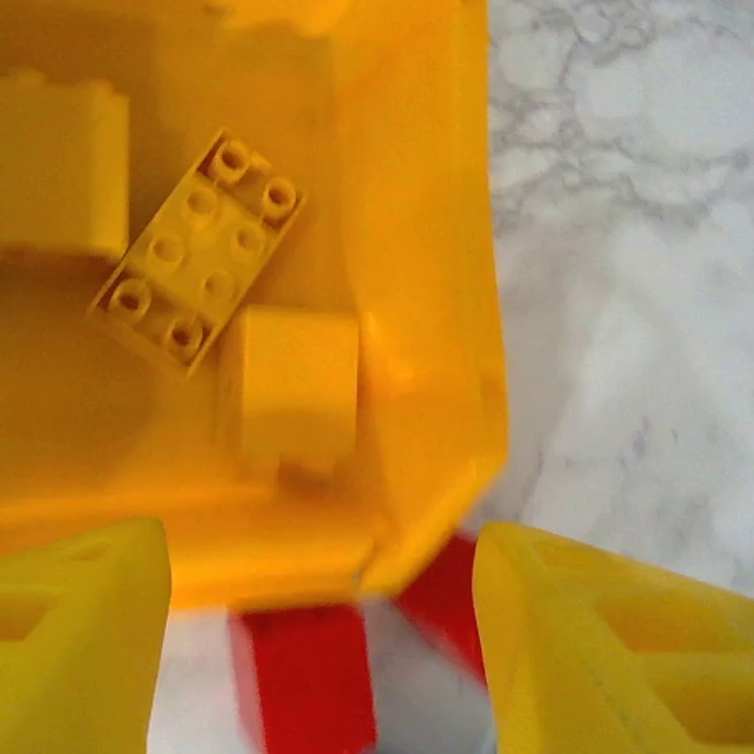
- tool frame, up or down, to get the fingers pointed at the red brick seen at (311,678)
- down
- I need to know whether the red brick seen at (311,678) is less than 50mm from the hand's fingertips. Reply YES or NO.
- NO
